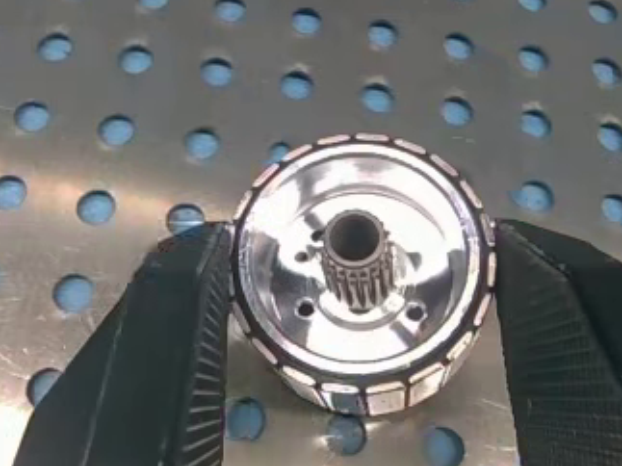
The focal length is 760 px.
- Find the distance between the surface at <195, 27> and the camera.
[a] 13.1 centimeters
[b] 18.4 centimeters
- [b] 18.4 centimeters
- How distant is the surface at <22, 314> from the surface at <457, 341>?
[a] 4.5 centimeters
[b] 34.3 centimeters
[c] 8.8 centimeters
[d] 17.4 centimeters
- [c] 8.8 centimeters
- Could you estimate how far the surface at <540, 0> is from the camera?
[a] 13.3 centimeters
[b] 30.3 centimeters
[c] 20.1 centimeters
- [c] 20.1 centimeters
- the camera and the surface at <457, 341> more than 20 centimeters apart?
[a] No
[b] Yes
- [a] No
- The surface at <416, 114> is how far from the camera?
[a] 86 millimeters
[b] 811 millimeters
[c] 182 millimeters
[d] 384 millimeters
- [c] 182 millimeters
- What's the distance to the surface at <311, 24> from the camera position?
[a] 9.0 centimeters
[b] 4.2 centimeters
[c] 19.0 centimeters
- [c] 19.0 centimeters
